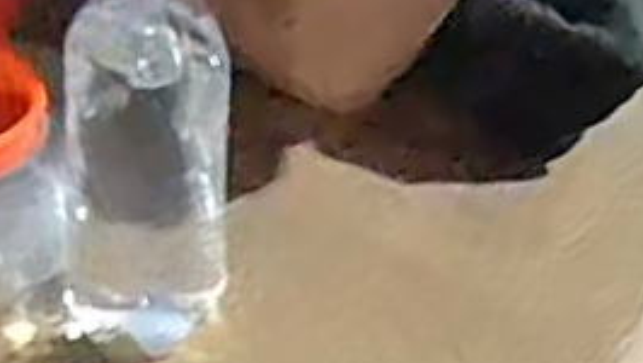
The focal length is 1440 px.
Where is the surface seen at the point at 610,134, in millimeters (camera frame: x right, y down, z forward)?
(138, -23, 691)

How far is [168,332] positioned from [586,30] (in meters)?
0.229

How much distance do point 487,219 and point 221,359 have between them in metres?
0.150

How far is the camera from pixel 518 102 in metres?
0.673

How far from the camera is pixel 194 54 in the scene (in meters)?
0.527

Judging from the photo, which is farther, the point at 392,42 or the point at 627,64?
the point at 392,42

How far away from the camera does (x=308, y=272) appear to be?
635 millimetres

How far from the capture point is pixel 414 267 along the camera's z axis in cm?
64.0

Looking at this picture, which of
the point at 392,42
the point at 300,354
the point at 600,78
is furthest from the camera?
the point at 392,42

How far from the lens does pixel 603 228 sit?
649mm

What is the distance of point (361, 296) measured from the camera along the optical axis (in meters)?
0.625

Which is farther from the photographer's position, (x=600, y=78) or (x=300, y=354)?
(x=600, y=78)

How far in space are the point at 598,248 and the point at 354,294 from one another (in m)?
0.111

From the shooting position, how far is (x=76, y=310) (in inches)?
23.69

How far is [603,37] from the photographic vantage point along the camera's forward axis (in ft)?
2.124

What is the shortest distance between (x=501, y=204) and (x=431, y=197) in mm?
33

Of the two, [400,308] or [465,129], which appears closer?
[400,308]

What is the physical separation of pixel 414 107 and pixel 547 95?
69 mm

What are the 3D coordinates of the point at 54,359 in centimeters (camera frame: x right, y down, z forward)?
(-10.7, 7.1, 58.1)

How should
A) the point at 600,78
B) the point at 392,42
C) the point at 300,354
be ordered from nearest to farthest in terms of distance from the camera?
the point at 300,354 → the point at 600,78 → the point at 392,42

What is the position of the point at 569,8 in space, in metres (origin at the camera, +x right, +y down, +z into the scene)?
(0.112, -0.078, 0.654)

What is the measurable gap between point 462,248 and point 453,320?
4.6cm

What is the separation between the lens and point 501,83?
2.204 ft
